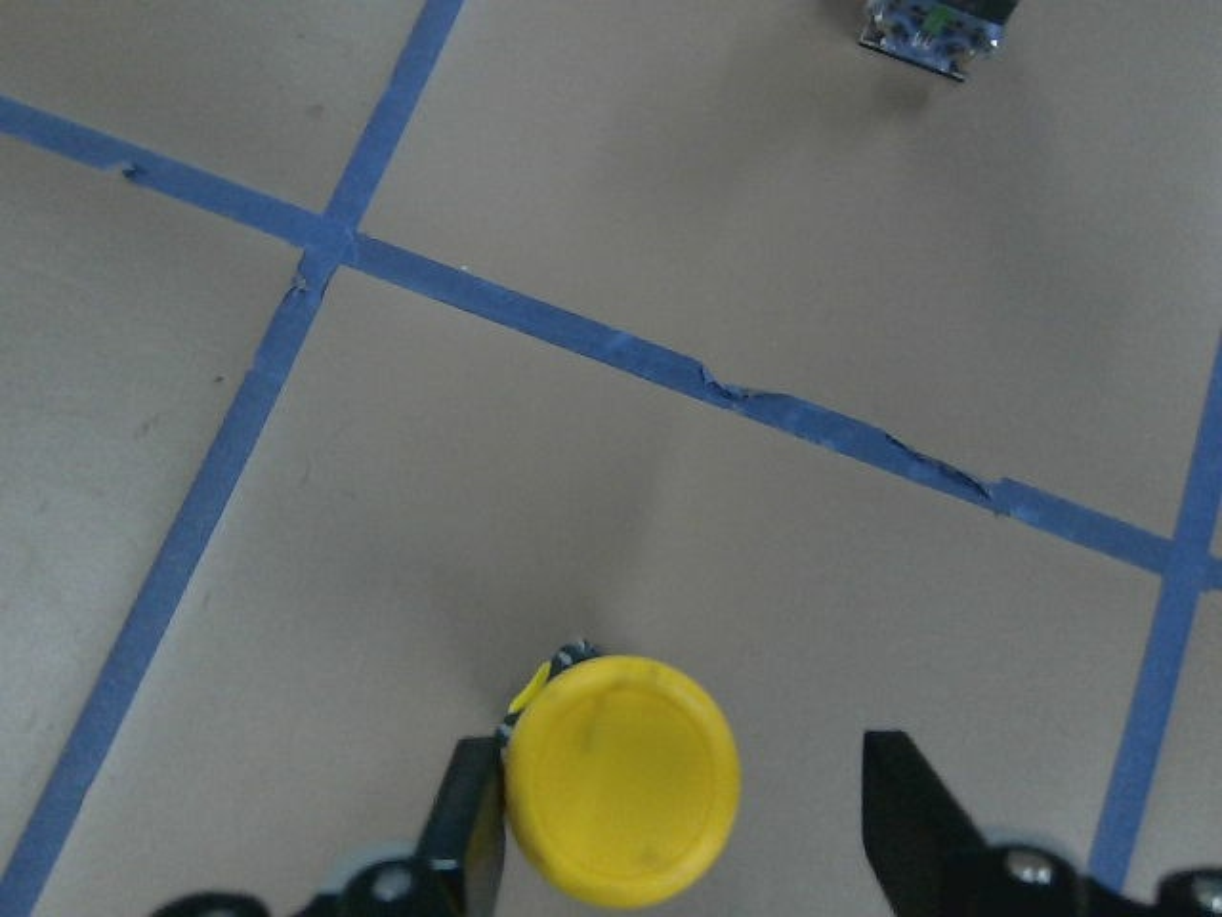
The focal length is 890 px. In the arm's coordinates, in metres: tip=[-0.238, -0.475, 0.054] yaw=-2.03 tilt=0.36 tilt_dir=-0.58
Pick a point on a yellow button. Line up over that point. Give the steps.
Yellow button: at (621, 763)
Where the gripper would land: (680, 778)
Offset right in the picture ≈ -0.011 m
Offset up in the picture ≈ 0.005 m
Picture right, in the arm's axes = (cos(yaw), sin(yaw)) = (cos(-2.03), sin(-2.03)) = (-0.443, -0.896)
Picture up, in the arm's axes = (-sin(yaw), cos(yaw)) = (0.896, -0.443)
Move = offset right × picture right + offset up × picture up = -0.011 × (-0.443, -0.896) + 0.005 × (0.896, -0.443) = (0.009, 0.008) m
New position = tip + move = (-0.238, -0.475) + (0.009, 0.008) = (-0.229, -0.467) m
Length of the move = √(0.009² + 0.008²) = 0.012 m
Lined up before the move (within 0.02 m)? 0.012 < 0.02, so yes
